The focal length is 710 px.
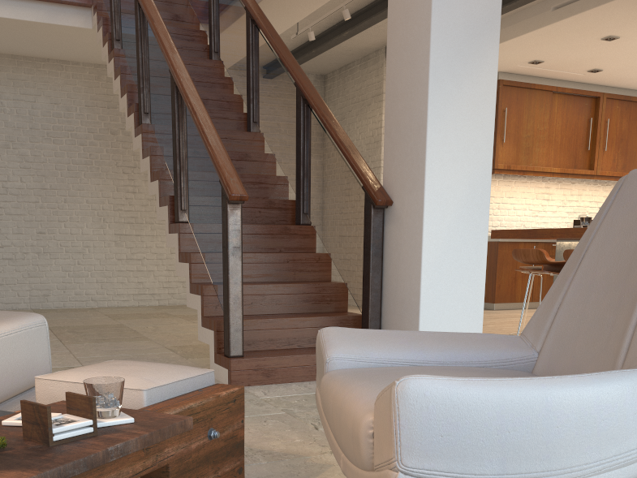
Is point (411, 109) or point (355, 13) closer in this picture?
point (411, 109)

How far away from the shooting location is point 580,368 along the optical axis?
190cm

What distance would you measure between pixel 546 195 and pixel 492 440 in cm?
911

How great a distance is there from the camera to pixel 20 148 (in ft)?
28.0

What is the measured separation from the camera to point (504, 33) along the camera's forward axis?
7.83 m

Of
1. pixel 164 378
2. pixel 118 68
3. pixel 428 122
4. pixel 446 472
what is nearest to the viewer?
pixel 446 472

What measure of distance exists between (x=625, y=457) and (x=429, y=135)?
8.92 feet

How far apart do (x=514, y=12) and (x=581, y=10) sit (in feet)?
2.88

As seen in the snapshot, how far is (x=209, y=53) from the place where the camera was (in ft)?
23.3

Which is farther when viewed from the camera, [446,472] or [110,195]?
[110,195]

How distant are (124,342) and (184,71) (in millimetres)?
2173

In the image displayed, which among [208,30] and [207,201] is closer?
[207,201]

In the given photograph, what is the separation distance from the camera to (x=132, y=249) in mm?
9076

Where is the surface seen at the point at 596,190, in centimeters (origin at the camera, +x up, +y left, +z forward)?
(65, -389, 1037)

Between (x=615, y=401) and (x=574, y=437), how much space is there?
5.4 inches

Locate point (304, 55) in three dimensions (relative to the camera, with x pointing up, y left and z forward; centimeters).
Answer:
(204, 16, 873)

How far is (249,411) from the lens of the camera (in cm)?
330

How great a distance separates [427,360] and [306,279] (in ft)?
9.07

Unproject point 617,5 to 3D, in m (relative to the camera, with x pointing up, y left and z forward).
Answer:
(1.94, -2.56, 6.69)

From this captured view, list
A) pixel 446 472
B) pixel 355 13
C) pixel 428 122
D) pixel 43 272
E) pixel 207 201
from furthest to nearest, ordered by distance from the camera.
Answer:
pixel 43 272 → pixel 355 13 → pixel 207 201 → pixel 428 122 → pixel 446 472

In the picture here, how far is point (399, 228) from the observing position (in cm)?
420

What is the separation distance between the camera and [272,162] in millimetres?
5865

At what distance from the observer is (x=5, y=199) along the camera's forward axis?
845 centimetres
